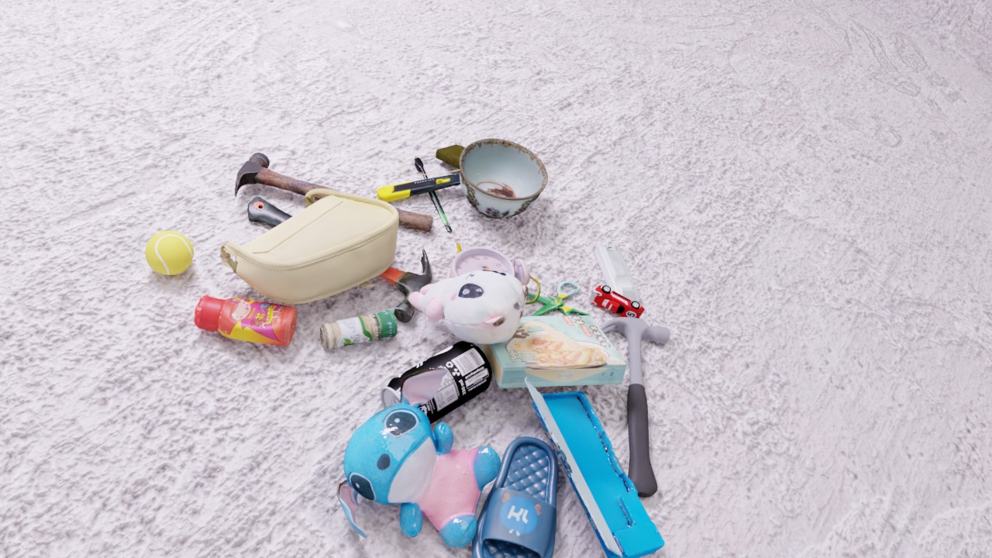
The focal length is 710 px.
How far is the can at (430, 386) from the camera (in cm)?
99.2
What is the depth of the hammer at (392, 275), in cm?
114.7
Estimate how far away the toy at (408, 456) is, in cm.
89.3
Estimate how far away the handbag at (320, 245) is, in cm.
107.3
